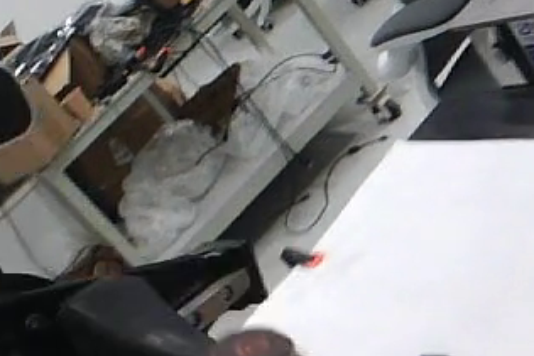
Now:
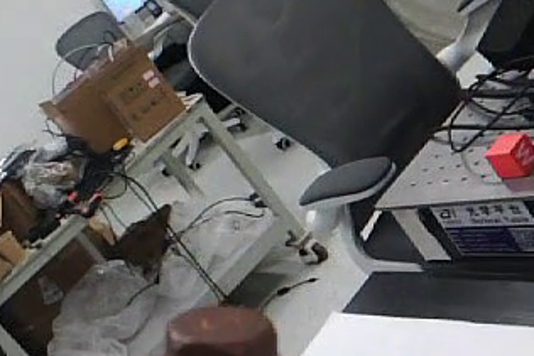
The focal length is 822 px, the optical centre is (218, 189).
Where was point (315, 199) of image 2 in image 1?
[387, 38]
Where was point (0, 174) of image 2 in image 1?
[68, 31]
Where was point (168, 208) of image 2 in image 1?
[237, 66]
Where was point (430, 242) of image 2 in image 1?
[506, 66]
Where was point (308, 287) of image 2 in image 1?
[379, 145]
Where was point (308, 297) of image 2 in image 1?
[381, 154]
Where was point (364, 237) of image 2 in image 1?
[438, 83]
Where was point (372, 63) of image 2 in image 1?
out of view
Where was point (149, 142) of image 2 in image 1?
out of view
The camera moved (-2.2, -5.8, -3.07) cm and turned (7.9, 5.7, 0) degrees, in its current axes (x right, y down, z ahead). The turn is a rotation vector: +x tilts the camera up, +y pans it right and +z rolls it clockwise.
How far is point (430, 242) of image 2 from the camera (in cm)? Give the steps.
Match in image 1: (506, 66)
Lens distortion: small
With the camera's turn undone = (506, 66) rotated by (-7.9, -5.7, 0) degrees = (414, 182)
Parallax in y = 182 − 242 = -60 px
Pixels from centre = 182 − 189 = -7 px
Depth = (focal length × move down − pixels from centre × move ahead) / parallax = (822 × (-5.8) − (-7) × (-3.07)) / (-60) = (-4767.6 − 21.49) / (-60) = -4789.09 / (-60) = 79.8 cm
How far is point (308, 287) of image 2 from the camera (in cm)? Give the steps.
Match in image 1: (379, 145)
Lens distortion: small
With the camera's turn undone = (379, 145) rotated by (-7.9, -5.7, 0) degrees = (296, 258)
Parallax in y = 258 − 287 = -29 px
Pixels from centre = 258 − 189 = 69 px
Depth = (focal length × move down − pixels from centre × move ahead) / parallax = (822 × (-5.8) − 69 × (-3.07)) / (-29) = (-4767.6 − (-211.83)) / (-29) = -4555.77 / (-29) = 157.1 cm
